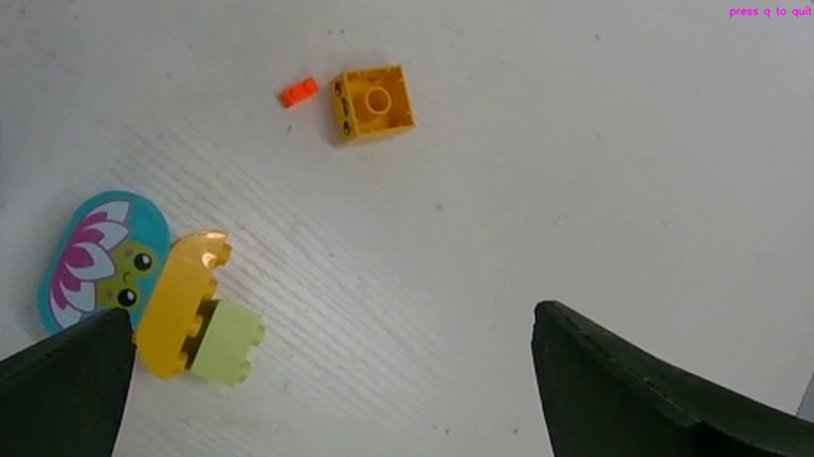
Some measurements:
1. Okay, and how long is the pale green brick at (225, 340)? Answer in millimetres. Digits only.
32
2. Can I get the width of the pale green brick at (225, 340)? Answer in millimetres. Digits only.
21
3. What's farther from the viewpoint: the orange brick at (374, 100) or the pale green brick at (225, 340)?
orange brick
